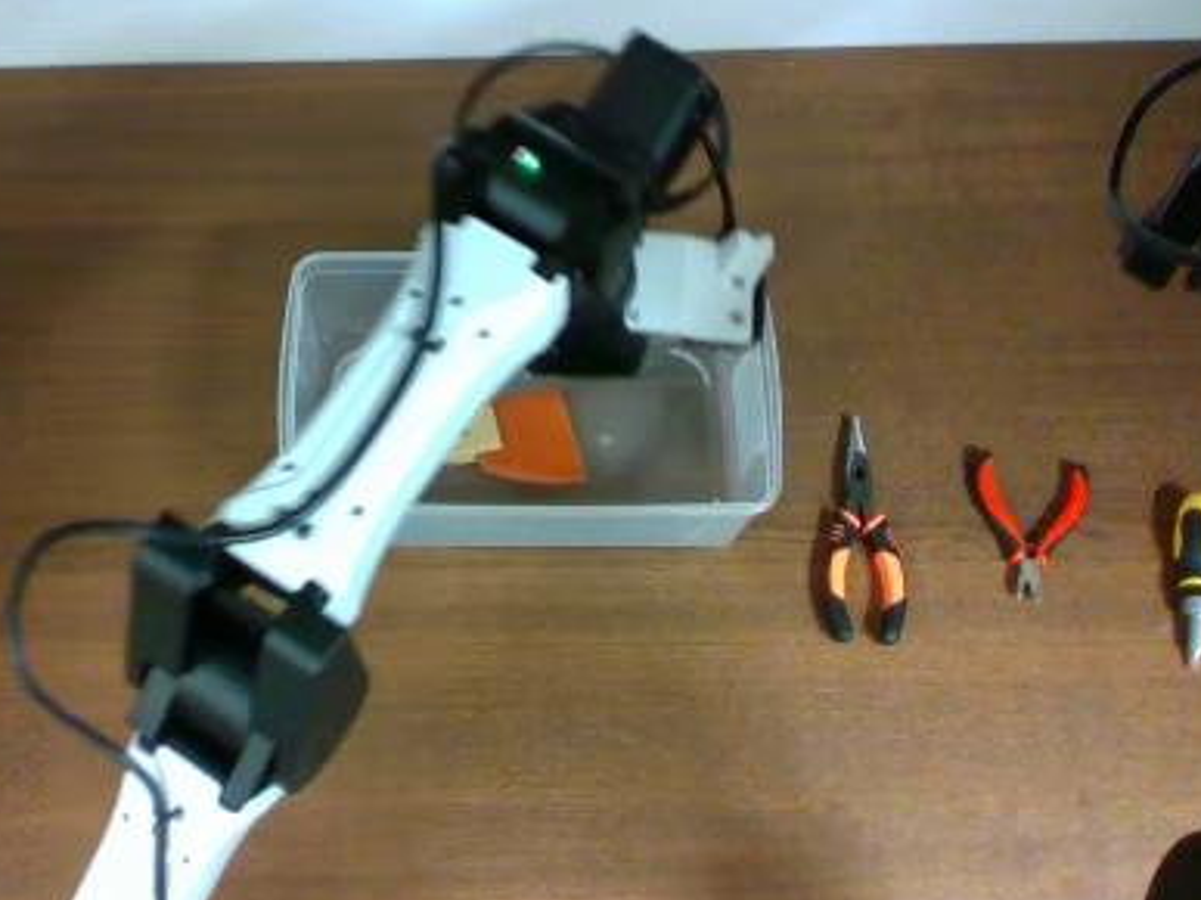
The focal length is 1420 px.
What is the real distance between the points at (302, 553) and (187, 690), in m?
0.094
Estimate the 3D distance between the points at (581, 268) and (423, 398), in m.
0.094
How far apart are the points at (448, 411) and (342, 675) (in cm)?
11.3
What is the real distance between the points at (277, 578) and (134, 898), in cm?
18.6
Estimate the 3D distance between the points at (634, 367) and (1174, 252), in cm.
26.5
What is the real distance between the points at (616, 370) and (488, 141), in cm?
20.2
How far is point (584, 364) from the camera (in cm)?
77.2
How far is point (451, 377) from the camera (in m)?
0.569
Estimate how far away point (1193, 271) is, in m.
0.602
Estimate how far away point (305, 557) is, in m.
0.545
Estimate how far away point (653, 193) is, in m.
0.683
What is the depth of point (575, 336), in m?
0.774
